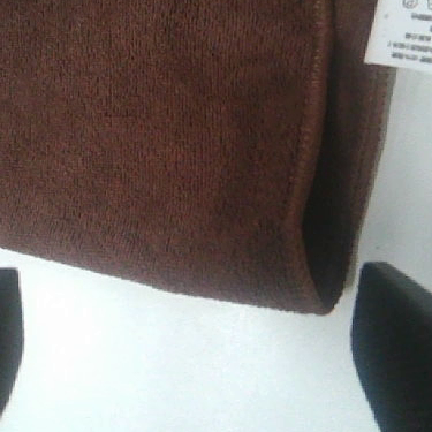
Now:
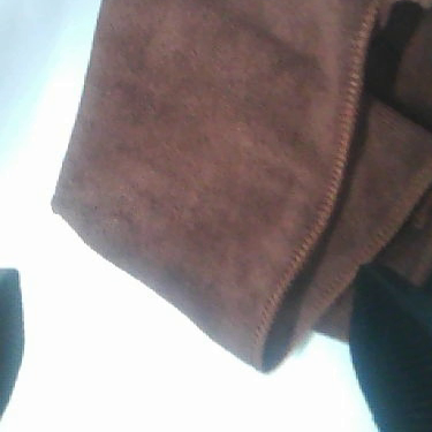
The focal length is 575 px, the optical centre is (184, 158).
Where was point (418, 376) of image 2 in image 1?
on the gripper
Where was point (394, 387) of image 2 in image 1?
on the gripper
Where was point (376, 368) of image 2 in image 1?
on the gripper
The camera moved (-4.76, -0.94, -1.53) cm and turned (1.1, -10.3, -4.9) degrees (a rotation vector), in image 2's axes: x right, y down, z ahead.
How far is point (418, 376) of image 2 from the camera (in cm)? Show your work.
Same point in image 1: it moves with the camera, so can't triangulate
Estimated depth ≈ 9.2 cm
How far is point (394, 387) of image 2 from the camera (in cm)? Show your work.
Same point in image 1: it moves with the camera, so can't triangulate
Estimated depth ≈ 10.1 cm
